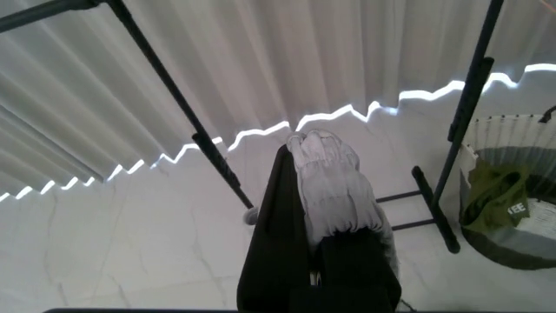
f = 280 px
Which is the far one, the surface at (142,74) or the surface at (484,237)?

the surface at (142,74)

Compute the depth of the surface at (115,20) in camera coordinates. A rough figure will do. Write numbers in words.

one hundred twelve centimetres

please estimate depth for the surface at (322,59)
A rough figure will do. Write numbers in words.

one hundred thirty-five centimetres

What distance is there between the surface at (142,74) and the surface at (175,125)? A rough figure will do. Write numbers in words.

thirty-seven centimetres

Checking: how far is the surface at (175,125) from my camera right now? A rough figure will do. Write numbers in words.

one hundred sixty-four centimetres

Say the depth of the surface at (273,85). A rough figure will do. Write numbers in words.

one hundred forty-three centimetres

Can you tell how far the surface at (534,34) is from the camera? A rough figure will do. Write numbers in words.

one hundred twenty-seven centimetres

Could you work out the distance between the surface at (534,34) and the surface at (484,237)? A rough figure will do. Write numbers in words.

one hundred one centimetres

